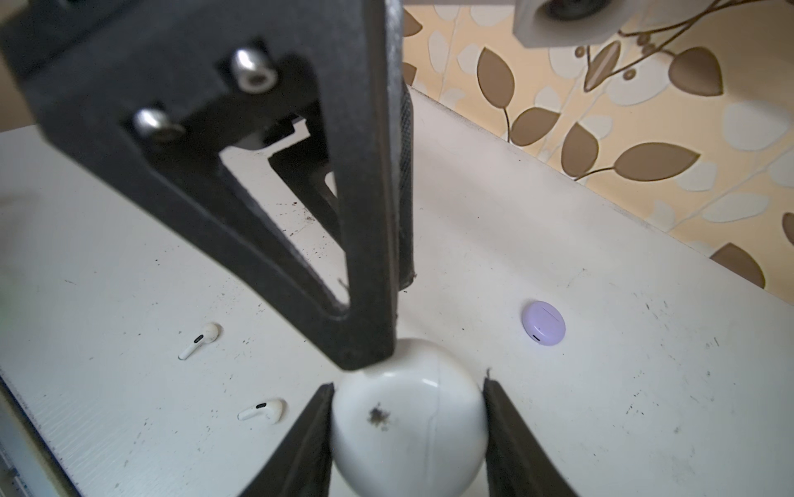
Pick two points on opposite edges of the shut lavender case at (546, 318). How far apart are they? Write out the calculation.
Physical size ≈ 4.7 cm
Edges: (529, 336), (556, 309)
Apparent size = √((556 − 529)² + (336 − 309)²) = 38 px
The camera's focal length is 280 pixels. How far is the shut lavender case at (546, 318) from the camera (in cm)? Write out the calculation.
Distance = focal length × physical size ÷ apparent size = 280 × 4.7 ÷ 38 = 34.6 cm
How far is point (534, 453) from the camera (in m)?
0.064
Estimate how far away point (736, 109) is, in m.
0.426
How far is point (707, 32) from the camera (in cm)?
40.5
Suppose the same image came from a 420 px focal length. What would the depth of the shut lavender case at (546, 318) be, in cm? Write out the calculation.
Distance = focal length × physical size ÷ apparent size = 420 × 4.7 ÷ 38 = 51.9 cm
